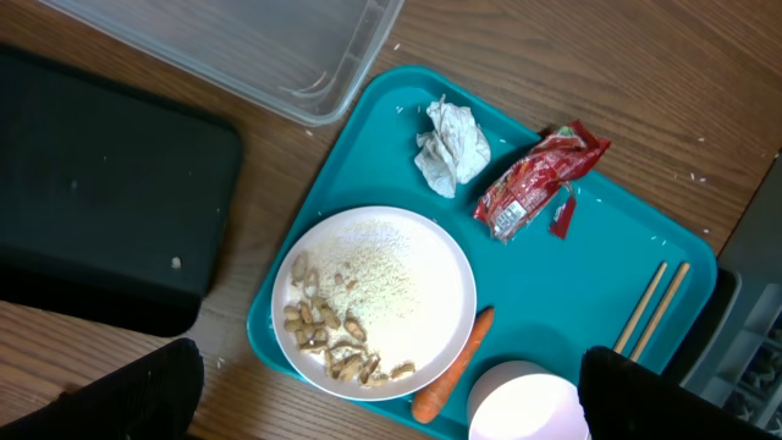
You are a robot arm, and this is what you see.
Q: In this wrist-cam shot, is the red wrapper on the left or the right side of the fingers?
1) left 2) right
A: 2)
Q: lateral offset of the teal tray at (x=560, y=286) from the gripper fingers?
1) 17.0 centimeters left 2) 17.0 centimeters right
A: 2)
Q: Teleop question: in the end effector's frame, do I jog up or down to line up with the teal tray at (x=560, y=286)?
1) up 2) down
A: 2)
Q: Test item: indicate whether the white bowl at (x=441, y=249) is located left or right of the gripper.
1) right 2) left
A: 1)
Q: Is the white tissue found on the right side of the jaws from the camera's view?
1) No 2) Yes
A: 2)
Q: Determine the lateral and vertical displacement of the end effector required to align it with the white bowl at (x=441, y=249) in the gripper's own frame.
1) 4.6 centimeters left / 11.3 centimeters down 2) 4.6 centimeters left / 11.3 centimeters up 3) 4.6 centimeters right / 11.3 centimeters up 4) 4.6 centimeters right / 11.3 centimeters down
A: 4)
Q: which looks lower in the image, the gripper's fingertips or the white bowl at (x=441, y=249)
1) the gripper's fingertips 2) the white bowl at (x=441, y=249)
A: 1)
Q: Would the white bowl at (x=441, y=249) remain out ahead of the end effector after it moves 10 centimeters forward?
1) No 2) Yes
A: 2)
